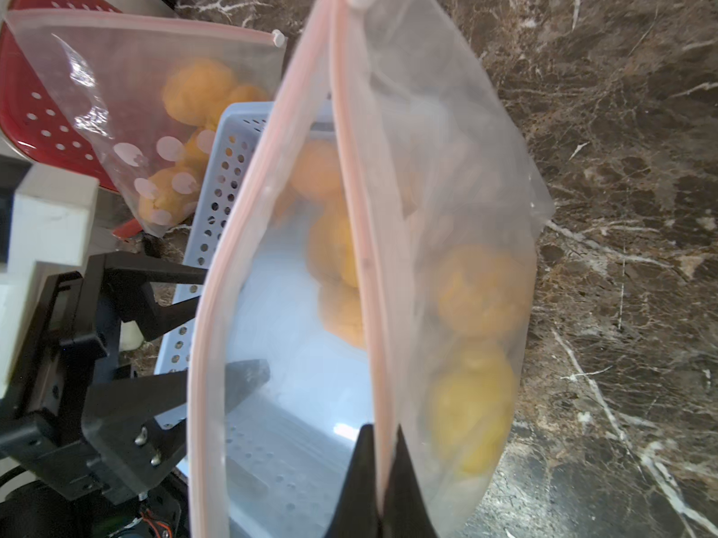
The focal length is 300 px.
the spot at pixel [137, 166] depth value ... 13.1in
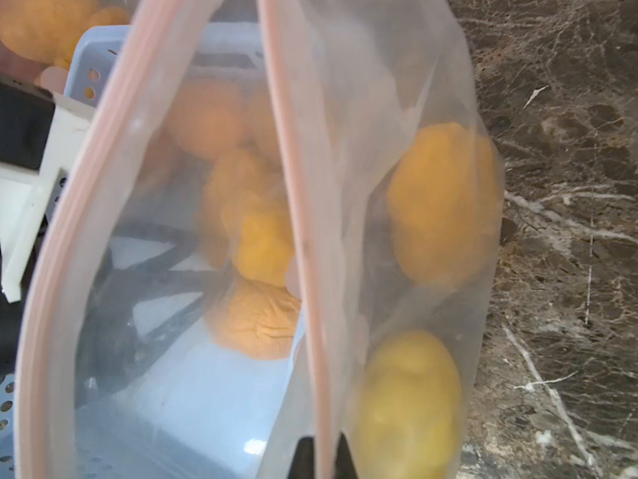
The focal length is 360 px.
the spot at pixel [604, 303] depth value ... 8.1in
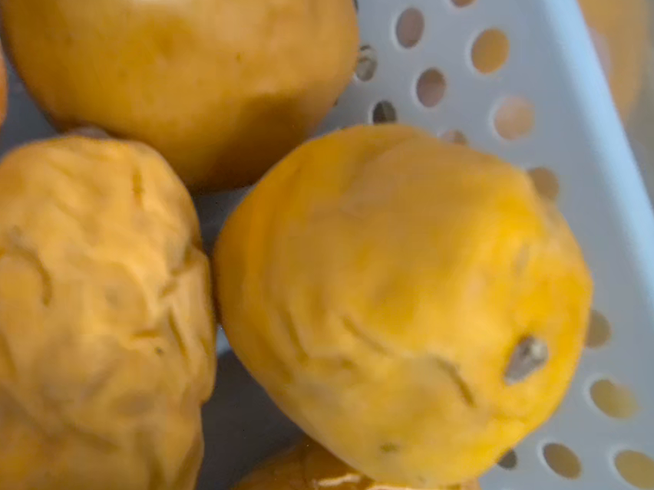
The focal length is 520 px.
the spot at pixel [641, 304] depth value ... 4.8in
